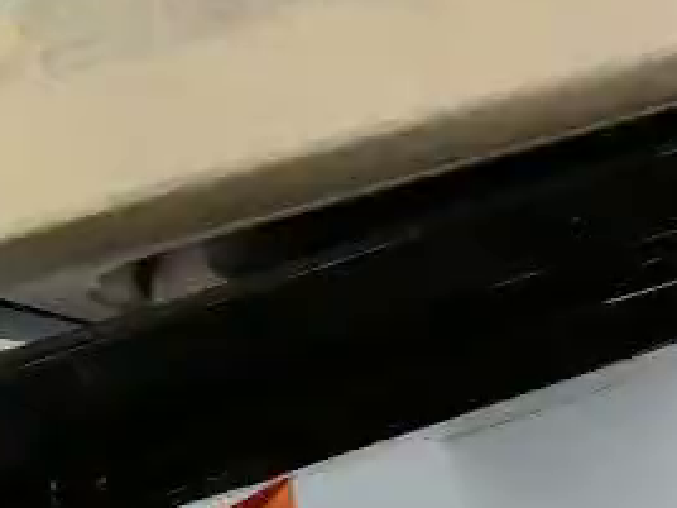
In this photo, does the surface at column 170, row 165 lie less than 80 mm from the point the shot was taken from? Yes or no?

No.

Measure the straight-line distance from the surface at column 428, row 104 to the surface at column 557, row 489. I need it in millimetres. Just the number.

817

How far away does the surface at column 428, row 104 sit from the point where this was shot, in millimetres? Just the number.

119

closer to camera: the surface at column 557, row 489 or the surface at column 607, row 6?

surface at column 607, row 6

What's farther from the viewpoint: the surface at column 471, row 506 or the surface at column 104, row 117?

surface at column 471, row 506

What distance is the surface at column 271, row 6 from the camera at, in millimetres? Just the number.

131

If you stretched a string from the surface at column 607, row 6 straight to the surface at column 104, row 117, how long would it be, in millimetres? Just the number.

96

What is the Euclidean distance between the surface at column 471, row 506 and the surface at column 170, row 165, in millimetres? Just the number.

814

